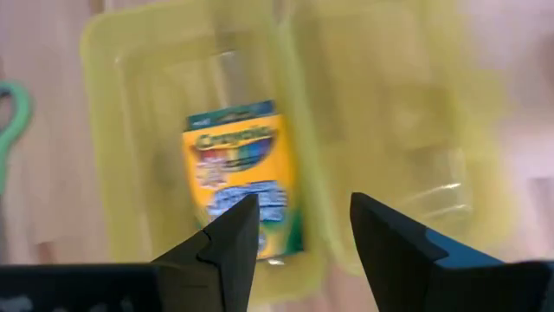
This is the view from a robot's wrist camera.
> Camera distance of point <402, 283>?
From the lens, point <402, 283> is about 0.069 meters away.
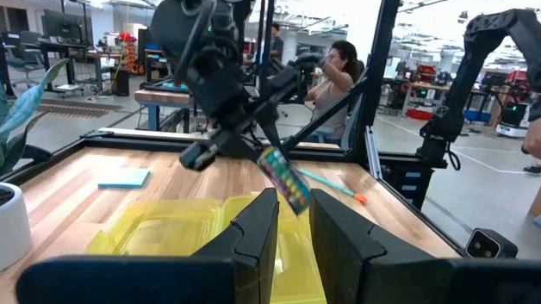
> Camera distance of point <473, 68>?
From the lens, point <473, 68> is about 0.704 meters away.
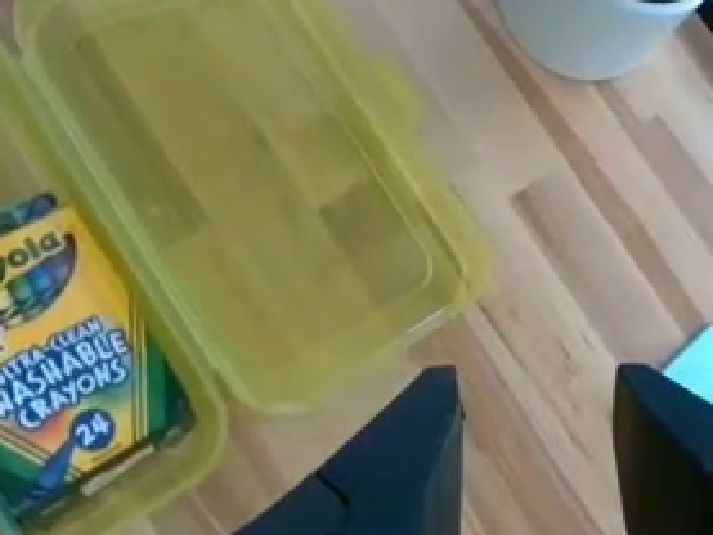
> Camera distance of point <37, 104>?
From the lens, point <37, 104> is about 0.392 meters away.
